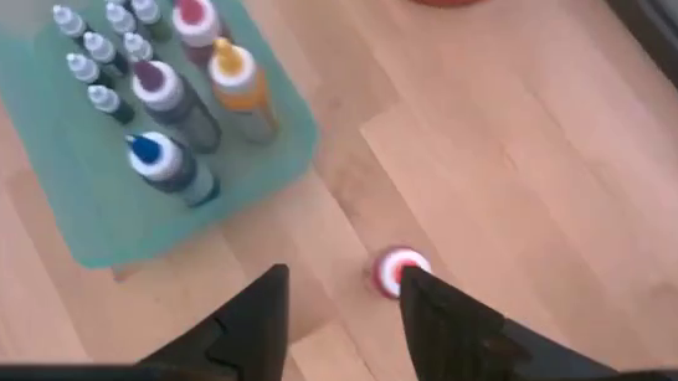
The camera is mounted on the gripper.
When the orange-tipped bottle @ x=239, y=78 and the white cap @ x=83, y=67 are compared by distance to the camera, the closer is the orange-tipped bottle.
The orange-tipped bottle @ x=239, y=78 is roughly 3 centimetres across.
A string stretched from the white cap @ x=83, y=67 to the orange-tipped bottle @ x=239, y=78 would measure 15 centimetres.
